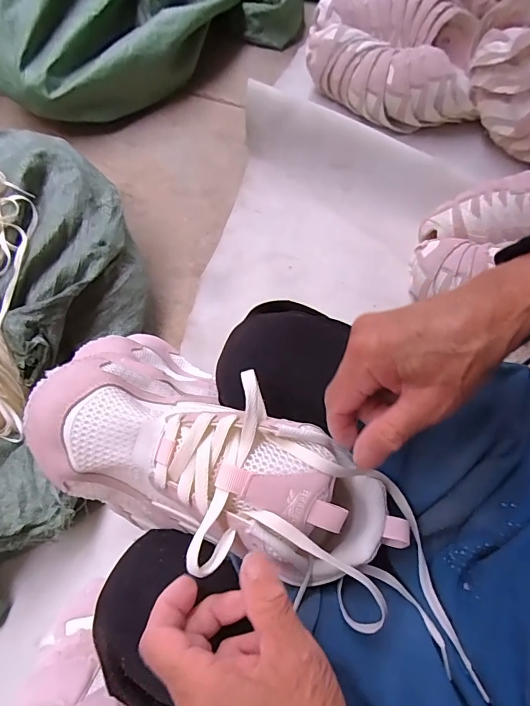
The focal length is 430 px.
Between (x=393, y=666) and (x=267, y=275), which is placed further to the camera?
(x=267, y=275)

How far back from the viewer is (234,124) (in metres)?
1.118

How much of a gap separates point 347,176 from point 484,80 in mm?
371

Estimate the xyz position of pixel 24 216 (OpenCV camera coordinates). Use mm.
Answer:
(-363, -197, 700)

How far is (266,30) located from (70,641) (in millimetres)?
1420

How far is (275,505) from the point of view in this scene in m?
0.249

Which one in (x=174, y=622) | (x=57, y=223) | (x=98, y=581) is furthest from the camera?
(x=57, y=223)

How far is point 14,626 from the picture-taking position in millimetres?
617

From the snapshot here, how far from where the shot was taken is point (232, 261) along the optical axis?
35.72 inches

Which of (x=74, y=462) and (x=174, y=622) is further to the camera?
(x=74, y=462)

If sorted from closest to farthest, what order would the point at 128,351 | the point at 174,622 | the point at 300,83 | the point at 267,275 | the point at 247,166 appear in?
the point at 174,622, the point at 128,351, the point at 267,275, the point at 247,166, the point at 300,83

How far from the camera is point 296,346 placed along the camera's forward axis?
0.326 meters

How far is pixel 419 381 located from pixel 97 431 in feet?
0.620

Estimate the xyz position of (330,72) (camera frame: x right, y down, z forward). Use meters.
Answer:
(0.159, -0.648, 1.099)

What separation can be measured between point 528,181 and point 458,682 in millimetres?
856

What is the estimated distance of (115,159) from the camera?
107.6 centimetres

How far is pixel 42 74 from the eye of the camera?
3.298 feet

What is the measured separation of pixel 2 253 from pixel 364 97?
85.4 centimetres

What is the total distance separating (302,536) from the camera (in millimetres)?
238

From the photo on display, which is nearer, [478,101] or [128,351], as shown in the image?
[128,351]

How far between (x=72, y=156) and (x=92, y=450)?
2.268 feet

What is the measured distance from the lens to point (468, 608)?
0.915ft

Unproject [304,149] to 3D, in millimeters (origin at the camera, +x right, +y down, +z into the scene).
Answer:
(92, -429, 994)
